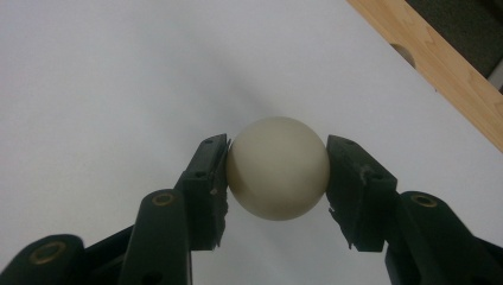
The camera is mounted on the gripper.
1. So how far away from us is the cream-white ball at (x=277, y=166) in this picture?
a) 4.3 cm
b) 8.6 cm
b)
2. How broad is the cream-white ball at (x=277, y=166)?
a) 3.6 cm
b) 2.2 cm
a)
